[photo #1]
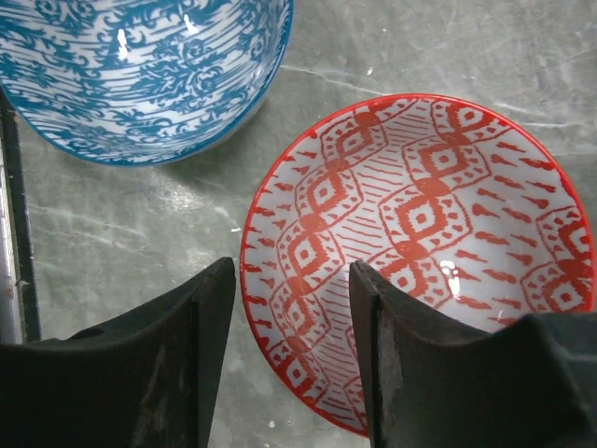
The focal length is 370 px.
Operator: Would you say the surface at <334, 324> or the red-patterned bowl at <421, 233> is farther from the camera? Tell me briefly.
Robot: The red-patterned bowl at <421, 233> is further.
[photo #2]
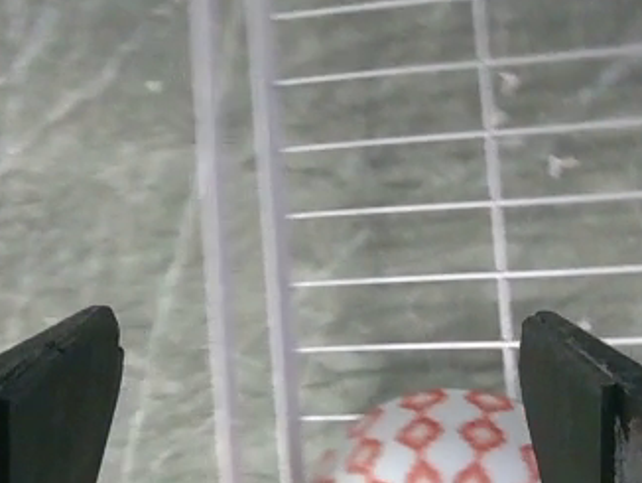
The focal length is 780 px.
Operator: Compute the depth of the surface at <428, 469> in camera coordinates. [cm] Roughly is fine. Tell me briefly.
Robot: 25 centimeters from the camera.
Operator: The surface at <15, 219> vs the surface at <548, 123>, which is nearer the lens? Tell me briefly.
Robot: It's the surface at <548, 123>.
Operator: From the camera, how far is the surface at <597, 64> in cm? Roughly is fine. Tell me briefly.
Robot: Depth: 32 centimeters.
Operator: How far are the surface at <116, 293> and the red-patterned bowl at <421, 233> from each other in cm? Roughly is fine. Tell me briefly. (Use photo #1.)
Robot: Around 16 centimeters.
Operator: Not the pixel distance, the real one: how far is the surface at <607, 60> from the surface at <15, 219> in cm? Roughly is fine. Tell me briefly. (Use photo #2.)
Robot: My estimate is 29 centimeters.
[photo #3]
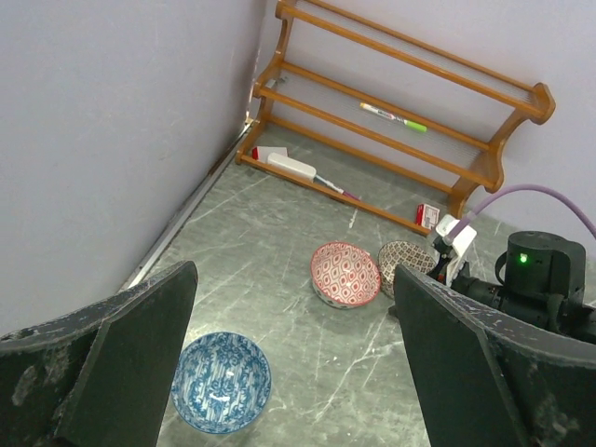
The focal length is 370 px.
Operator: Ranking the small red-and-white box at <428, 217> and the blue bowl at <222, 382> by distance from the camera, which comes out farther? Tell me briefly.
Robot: The small red-and-white box is deeper.
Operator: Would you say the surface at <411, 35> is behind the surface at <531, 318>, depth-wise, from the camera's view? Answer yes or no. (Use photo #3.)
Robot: Yes.
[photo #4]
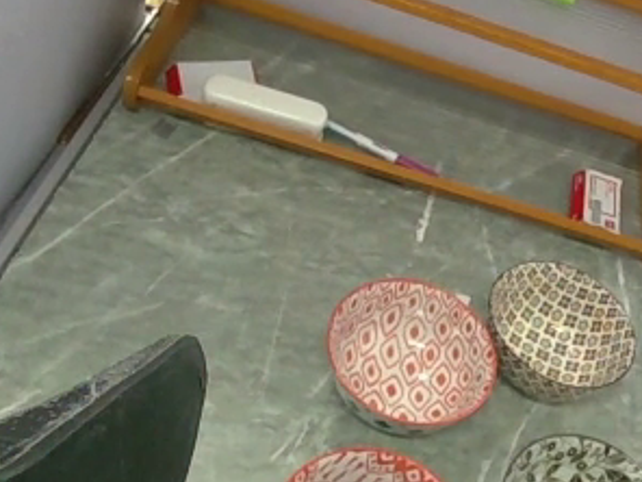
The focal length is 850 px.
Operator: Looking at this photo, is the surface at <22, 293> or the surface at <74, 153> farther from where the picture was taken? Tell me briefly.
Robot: That would be the surface at <74, 153>.
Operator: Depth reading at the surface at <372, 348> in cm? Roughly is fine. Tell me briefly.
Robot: Somewhere near 61 centimeters.
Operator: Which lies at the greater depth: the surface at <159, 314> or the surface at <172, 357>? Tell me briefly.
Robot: The surface at <159, 314> is farther.
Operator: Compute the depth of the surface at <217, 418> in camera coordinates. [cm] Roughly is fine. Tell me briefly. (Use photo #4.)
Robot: About 57 centimeters from the camera.
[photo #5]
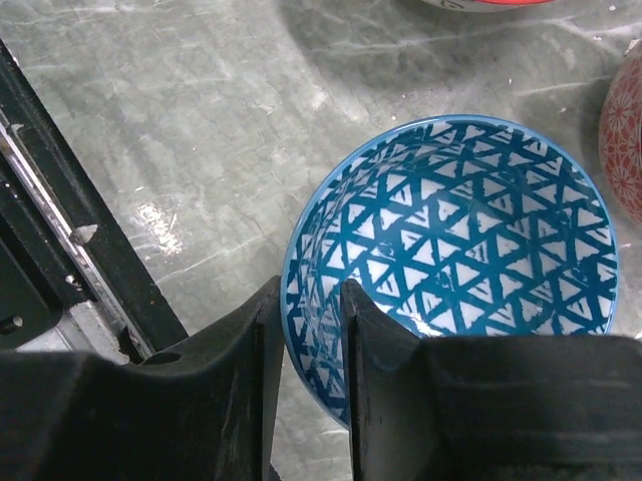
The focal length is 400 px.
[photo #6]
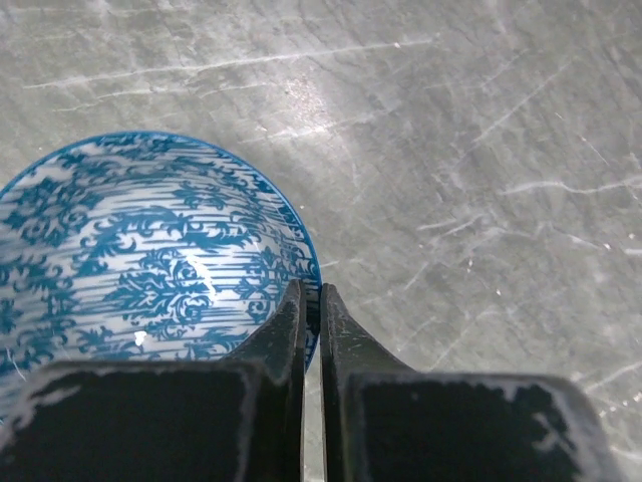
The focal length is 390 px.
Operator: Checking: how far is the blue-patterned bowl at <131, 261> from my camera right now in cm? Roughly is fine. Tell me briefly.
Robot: I'd estimate 16 centimeters.
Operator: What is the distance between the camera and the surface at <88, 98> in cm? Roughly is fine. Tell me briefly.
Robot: I'd estimate 17 centimeters.
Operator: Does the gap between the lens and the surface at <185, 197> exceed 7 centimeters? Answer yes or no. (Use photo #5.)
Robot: Yes.
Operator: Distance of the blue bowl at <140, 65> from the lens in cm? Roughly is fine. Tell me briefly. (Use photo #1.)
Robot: Somewhere near 18 centimeters.
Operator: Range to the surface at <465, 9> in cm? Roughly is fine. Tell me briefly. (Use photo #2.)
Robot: The surface at <465, 9> sits about 34 centimeters away.
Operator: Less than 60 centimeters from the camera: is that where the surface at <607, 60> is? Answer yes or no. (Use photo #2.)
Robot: Yes.
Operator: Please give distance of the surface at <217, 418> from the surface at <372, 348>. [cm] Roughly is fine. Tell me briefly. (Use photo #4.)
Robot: Close to 12 centimeters.
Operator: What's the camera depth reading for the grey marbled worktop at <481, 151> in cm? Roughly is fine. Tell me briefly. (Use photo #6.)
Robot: Close to 22 centimeters.
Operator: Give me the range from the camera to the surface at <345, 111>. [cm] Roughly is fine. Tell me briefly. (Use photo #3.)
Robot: Maybe 79 centimeters.
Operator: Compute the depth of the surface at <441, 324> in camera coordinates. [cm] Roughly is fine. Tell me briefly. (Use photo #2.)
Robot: Somewhere near 33 centimeters.
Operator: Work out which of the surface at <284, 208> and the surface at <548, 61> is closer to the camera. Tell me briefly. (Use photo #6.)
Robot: the surface at <284, 208>
